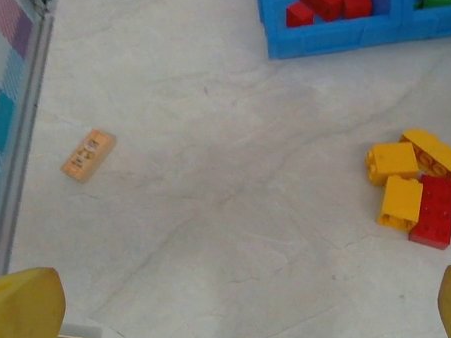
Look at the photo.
Prompt: Which direction in the picture, left or right, would the red lego seen at (433, 230) travel if it were pushed directly away from the gripper?
Options: left | right
Response: right

Prompt: If a right-to-left scan line sweeps across the photo, does it pass the gripper after or before the red lego seen at (433, 230)?
Options: after | before
Response: after

Prompt: If a pan meant to centre the small labelled box seen at (86, 158) went the right way but far too far, which edge of the view would the small labelled box seen at (86, 158) drift toward, left or right?
Options: right | left
Response: right

Prompt: Which half of a non-mirrored copy of this photo contains the small labelled box seen at (86, 158), left or right?
Options: right | left
Response: left

